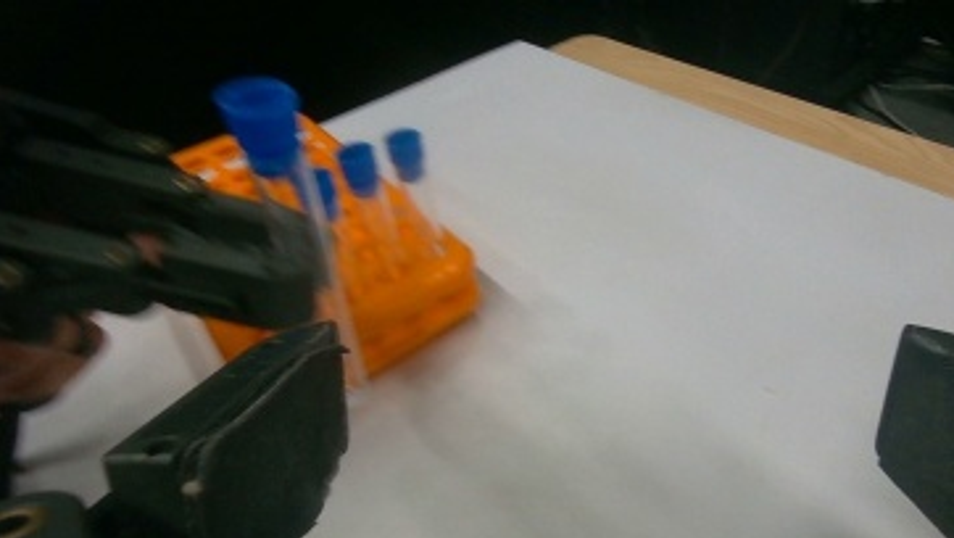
> Length of the blue cap at column 256, row 98 (cm)? A rough figure will do.
around 2 centimetres
> Which is closest to the camera between the blue-capped test tube at column 404, row 138 and the blue cap at column 256, row 98?
the blue cap
> In the actual world, the blue-capped test tube at column 404, row 138 is how far from the blue cap at column 256, row 98 (cm)? A rough figure will do.
around 12 centimetres
